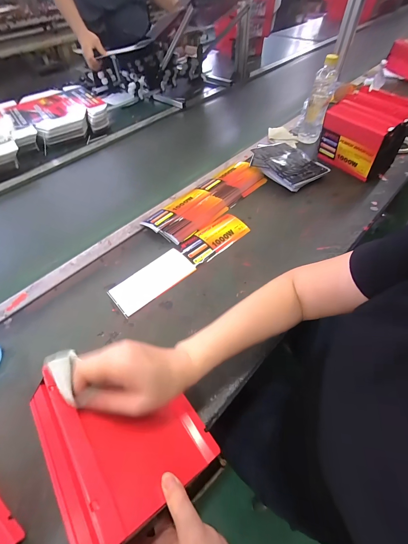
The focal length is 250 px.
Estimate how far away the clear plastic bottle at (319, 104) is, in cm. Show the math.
Endpoints: (334, 53), (304, 143)
Physical span ≈ 28.2 cm
Span in pixels = √((334 − 304)² + (143 − 53)²) = 95 px
Distance from the camera = focal length × physical span ÷ span in pixels = 250 × 28.2 ÷ 95 = 74.2 cm
